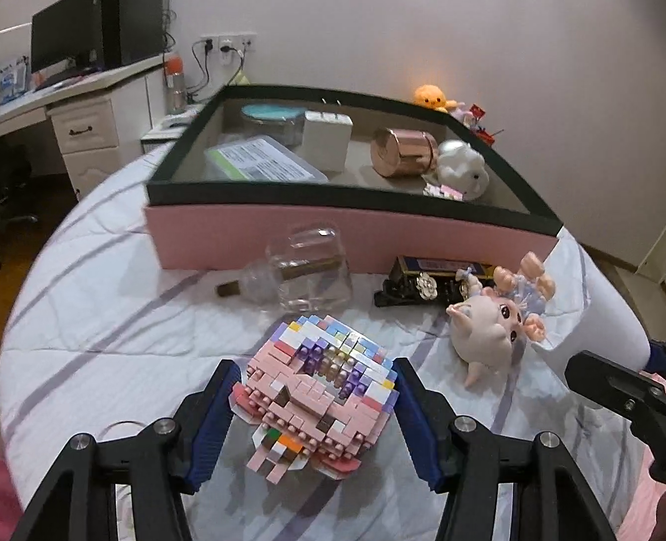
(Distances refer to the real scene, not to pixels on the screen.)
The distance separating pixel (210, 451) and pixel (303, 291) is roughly 99 mm.
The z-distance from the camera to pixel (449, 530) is 40 mm.
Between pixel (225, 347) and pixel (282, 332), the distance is 49 mm.
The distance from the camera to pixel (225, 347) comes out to 139 mm.
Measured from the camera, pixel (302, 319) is 111 mm away.
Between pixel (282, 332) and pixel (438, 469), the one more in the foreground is pixel (438, 469).
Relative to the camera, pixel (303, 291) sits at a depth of 162 mm.
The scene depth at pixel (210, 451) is 74 mm.
